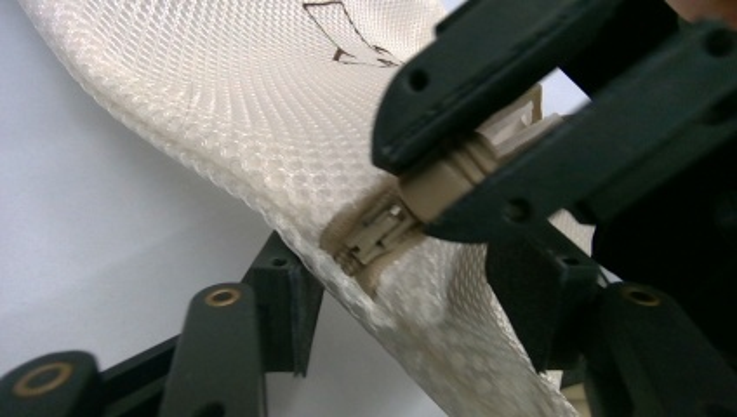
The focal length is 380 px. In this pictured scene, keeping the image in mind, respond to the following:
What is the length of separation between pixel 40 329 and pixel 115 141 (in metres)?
0.056

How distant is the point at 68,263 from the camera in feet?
0.296

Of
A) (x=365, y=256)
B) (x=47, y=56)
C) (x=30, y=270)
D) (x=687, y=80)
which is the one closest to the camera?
(x=687, y=80)

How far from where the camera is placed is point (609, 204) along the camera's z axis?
5.1 cm

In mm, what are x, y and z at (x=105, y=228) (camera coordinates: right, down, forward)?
(-70, 5, 99)

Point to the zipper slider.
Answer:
(374, 237)

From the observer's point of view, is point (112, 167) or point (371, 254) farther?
point (112, 167)

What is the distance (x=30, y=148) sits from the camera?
0.100 metres

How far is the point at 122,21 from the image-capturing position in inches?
4.26

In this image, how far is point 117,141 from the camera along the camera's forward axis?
113 mm

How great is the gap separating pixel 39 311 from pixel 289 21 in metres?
0.158

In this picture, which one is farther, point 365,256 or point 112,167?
point 112,167

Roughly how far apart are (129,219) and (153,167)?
0.061 feet

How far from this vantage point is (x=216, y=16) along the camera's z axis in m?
0.153

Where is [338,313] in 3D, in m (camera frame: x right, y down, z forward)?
(-0.009, 0.032, 0.115)

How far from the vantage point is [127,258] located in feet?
0.321

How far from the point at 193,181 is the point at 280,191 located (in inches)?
2.23

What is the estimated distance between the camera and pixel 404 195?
0.054m
